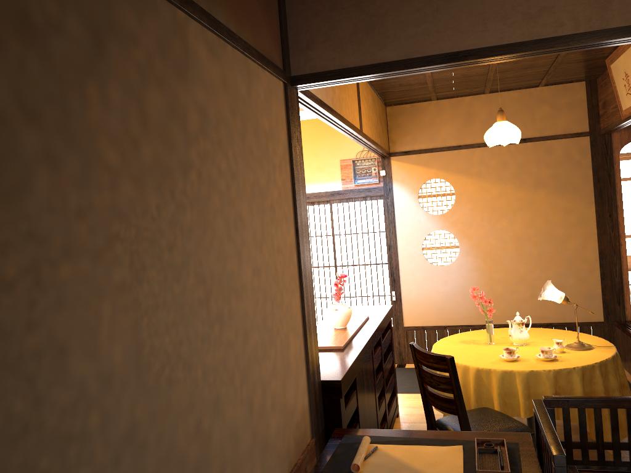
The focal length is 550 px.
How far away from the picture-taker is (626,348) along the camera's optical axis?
549 centimetres

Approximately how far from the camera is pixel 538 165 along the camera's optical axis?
6.00 metres

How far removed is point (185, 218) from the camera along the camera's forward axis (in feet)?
5.12

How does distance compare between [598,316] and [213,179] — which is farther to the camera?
[598,316]

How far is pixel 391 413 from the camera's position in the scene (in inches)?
174

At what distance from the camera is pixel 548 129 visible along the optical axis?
5971 mm

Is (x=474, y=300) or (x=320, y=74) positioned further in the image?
(x=474, y=300)

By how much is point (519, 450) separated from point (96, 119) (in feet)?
6.68

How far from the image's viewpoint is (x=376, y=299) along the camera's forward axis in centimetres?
827

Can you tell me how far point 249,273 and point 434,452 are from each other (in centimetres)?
110

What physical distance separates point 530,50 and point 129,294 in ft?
6.48

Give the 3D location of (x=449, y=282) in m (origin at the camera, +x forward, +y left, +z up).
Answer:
(6.28, -1.54, -0.71)

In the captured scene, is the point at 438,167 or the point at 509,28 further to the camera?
the point at 438,167

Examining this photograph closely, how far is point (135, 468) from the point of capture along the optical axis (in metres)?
1.25

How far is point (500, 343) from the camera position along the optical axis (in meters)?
4.31

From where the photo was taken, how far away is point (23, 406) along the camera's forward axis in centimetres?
95

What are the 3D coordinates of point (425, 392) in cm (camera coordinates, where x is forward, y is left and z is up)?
(343, -69, -108)

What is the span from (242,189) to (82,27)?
0.89m

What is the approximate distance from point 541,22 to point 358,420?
2302 millimetres

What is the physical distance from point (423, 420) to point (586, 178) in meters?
3.19

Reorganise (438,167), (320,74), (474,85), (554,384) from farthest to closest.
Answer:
(438,167), (474,85), (554,384), (320,74)

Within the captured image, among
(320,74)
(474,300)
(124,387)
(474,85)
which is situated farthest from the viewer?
(474,85)

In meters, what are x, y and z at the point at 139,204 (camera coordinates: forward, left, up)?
(1.34, 0.43, 0.04)
